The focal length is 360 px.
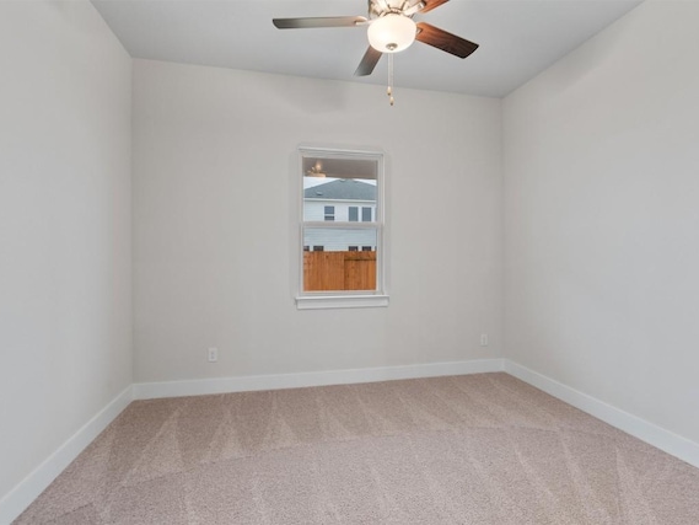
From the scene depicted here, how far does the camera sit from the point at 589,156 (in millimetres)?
2800

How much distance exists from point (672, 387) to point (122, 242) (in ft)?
12.9

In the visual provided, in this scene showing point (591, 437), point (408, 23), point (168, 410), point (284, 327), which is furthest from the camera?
point (284, 327)

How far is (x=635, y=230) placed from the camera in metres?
2.45

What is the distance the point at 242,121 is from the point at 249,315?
174 cm

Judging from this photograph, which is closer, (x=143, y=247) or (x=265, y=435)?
(x=265, y=435)

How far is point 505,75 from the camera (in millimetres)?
3353

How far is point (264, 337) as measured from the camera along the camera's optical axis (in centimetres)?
332

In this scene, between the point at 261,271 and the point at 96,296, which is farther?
the point at 261,271

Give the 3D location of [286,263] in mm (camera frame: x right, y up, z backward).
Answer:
(-580, -12, -3366)

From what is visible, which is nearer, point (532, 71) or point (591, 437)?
point (591, 437)

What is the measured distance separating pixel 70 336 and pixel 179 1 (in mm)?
2210

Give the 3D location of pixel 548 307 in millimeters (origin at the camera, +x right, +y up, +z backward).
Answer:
(1774, -406, -3239)

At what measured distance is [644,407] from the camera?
7.86ft

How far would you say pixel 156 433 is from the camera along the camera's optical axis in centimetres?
247

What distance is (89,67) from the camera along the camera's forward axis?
235cm

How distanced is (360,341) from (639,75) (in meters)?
2.93

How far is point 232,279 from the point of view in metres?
3.25

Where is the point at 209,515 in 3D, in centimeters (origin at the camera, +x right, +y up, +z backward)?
(-65, -117, -168)

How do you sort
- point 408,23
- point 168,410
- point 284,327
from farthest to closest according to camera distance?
point 284,327 > point 168,410 > point 408,23

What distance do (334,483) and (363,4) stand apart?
2891 millimetres

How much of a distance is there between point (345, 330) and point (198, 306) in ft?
4.43

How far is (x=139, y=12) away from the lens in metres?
2.47
